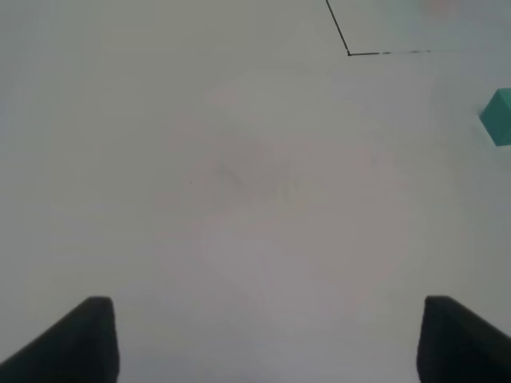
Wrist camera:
How far do I need to slide sideways to line up with the teal cube at (496, 117)? 0.224m right or so.
Does the TCP fall short of the teal cube at (496, 117) after 0.1m along its heading? Yes
